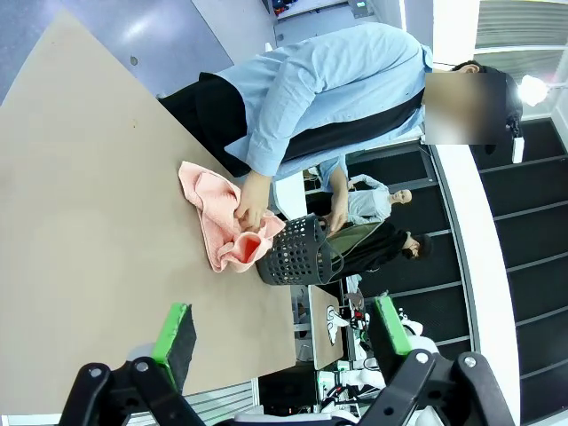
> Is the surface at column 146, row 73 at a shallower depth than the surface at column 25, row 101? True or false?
false
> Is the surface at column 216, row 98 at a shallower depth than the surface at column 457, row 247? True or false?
true
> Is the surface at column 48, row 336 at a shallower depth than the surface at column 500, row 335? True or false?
true
